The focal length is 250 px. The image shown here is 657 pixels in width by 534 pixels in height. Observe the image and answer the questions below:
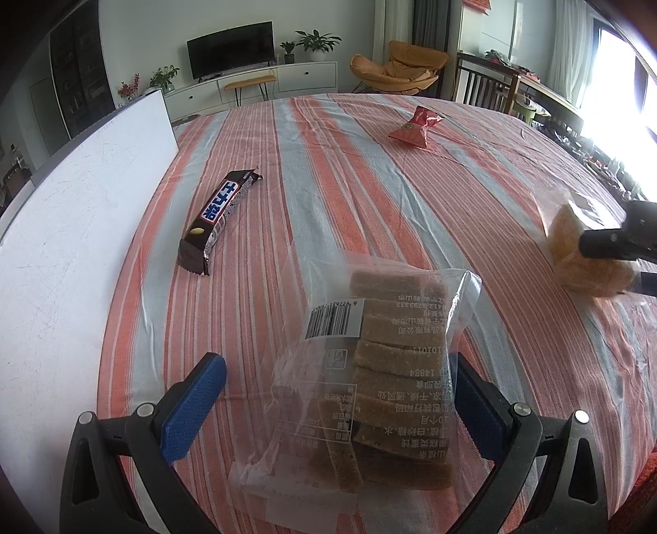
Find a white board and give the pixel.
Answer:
(70, 230)

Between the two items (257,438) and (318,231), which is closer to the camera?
(257,438)

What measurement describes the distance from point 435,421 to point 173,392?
0.090 metres

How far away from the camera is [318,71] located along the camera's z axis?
1.854m

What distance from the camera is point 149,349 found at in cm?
11.2

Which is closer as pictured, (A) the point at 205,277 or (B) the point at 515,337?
(B) the point at 515,337

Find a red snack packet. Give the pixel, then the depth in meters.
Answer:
[414, 127], 0.231 meters

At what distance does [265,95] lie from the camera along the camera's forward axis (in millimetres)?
1915

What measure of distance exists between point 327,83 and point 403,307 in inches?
108.56

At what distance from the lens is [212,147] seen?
25.7cm

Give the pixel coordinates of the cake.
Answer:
(590, 275)

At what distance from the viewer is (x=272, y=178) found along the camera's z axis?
7.96 inches

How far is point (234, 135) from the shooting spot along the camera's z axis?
275 mm

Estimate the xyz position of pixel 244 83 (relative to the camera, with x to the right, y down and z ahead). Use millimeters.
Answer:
(-797, -1819, 1677)

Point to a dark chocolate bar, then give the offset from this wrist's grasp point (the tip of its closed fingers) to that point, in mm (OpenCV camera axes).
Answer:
[220,213], offset (-73, -80, 20)

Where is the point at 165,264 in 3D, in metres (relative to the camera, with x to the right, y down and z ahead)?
(-0.115, -0.012, 0.147)

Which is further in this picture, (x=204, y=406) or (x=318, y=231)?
(x=318, y=231)

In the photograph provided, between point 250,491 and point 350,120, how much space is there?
1.248 ft

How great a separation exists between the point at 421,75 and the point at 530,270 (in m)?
1.900

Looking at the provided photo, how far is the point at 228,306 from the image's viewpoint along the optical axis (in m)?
0.129

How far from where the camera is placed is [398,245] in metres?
0.154
